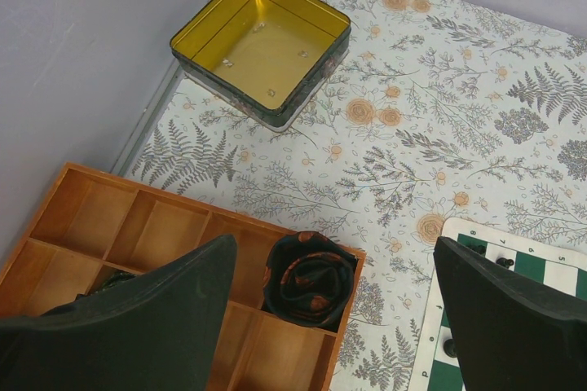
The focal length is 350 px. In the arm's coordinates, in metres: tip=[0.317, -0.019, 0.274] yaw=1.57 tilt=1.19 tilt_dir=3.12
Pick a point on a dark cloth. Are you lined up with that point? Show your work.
Dark cloth: at (310, 266)
Spot straight below the gripper: (328, 284)
Offset right in the image ≈ -0.019 m
Offset up in the image ≈ 0.017 m
Image right, in the arm's axes = (cos(yaw), sin(yaw)) = (cos(1.57), sin(1.57)) = (0.001, 1.000)
Image up, in the arm's axes = (-sin(yaw), cos(yaw)) = (-1.000, 0.001)
Move = offset right · image right + offset up · image up = -0.019 · (0.001, 1.000) + 0.017 · (-1.000, 0.001) = (-0.017, -0.019) m
Goal = tip + move = (0.317, -0.019) + (-0.017, -0.019) = (0.300, -0.038) m
Length of the move = √((-0.017)² + (-0.019)²) = 0.025 m
Lined up (within 0.02 m)? 0.025 ≥ 0.02, so no
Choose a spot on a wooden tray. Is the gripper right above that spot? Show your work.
Wooden tray: at (55, 266)
Spot straight below the gripper: (328, 284)
Offset right in the image ≈ -0.303 m
Offset up in the image ≈ 0.019 m
Image right, in the arm's axes = (cos(yaw), sin(yaw)) = (cos(1.57), sin(1.57)) = (0.001, 1.000)
Image up, in the arm's axes = (-sin(yaw), cos(yaw)) = (-1.000, 0.001)
Move = offset right · image right + offset up · image up = -0.303 · (0.001, 1.000) + 0.019 · (-1.000, 0.001) = (-0.019, -0.303) m
Goal = tip + move = (0.317, -0.019) + (-0.019, -0.303) = (0.298, -0.322) m
Length of the move = √((-0.019)² + (-0.303)²) = 0.304 m
Lined up (within 0.02 m)? 0.304 ≥ 0.02, so no
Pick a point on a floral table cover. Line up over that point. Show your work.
Floral table cover: at (483, 118)
Spot straight below the gripper: (328, 284)
Offset right in the image ≈ 0.209 m
Offset up in the image ≈ 0.226 m
Image right, in the arm's axes = (cos(yaw), sin(yaw)) = (cos(1.57), sin(1.57)) = (0.001, 1.000)
Image up, in the arm's axes = (-sin(yaw), cos(yaw)) = (-1.000, 0.001)
Move = offset right · image right + offset up · image up = 0.209 · (0.001, 1.000) + 0.226 · (-1.000, 0.001) = (-0.226, 0.209) m
Goal = tip + move = (0.317, -0.019) + (-0.226, 0.209) = (0.091, 0.190) m
Length of the move = √((-0.226)² + 0.209²) = 0.308 m
Lined up to begin with (within 0.02 m)? 0.308 ≥ 0.02, so no
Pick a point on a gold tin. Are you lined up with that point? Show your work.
Gold tin: at (259, 49)
Spot straight below the gripper: (328, 284)
Offset right in the image ≈ -0.101 m
Offset up in the image ≈ 0.325 m
Image right, in the arm's axes = (cos(yaw), sin(yaw)) = (cos(1.57), sin(1.57)) = (0.001, 1.000)
Image up, in the arm's axes = (-sin(yaw), cos(yaw)) = (-1.000, 0.001)
Move = offset right · image right + offset up · image up = -0.101 · (0.001, 1.000) + 0.325 · (-1.000, 0.001) = (-0.325, -0.101) m
Goal = tip + move = (0.317, -0.019) + (-0.325, -0.101) = (-0.008, -0.120) m
Length of the move = √((-0.325)² + (-0.101)²) = 0.340 m
Lined up (within 0.02 m)? 0.340 ≥ 0.02, so no
